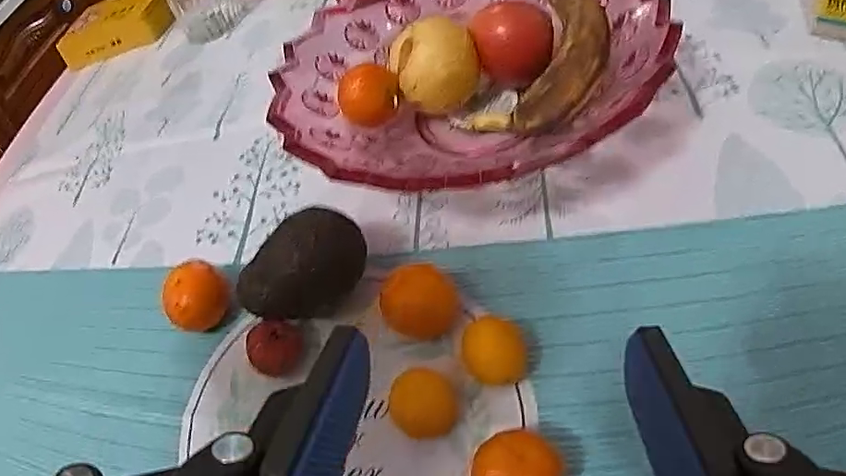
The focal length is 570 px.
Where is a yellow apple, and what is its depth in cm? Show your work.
Location: (441, 65)
Opposite edges: (398, 81), (474, 49)
Size in the image = sqrt((474 - 398)**2 + (81 - 49)**2) = 82 px
Actual size ~ 5.5 cm
Depth = focal length * actual size / size in the image = 570 * 5.5 / 82 = 38.2 cm
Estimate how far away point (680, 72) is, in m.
0.405
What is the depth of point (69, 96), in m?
0.572
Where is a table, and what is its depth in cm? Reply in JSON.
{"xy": [818, 109], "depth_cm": 35.9}
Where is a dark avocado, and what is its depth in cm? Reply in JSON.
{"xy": [303, 263], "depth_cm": 28.1}
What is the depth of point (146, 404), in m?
0.284
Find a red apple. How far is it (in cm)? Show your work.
Location: (515, 42)
Opposite edges: (478, 55), (554, 30)
Size in the image = sqrt((554 - 478)**2 + (55 - 30)**2) = 80 px
Actual size ~ 5.4 cm
Depth = focal length * actual size / size in the image = 570 * 5.4 / 80 = 38.5 cm
